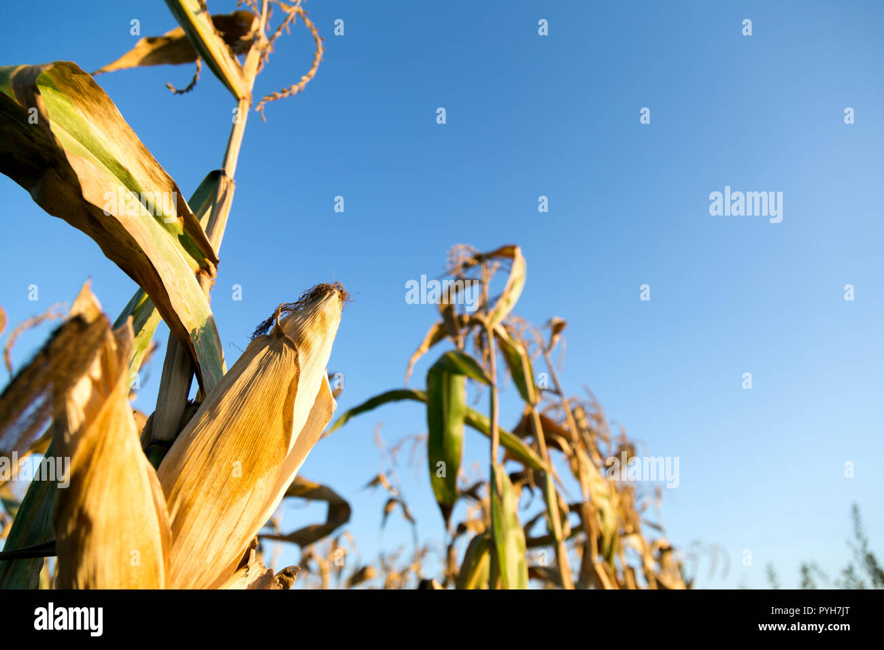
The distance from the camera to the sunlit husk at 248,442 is 0.428 m.
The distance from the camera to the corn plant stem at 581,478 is 1.555 m.
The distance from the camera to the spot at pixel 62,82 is 0.440 m.
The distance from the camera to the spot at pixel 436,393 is 1.133 m.
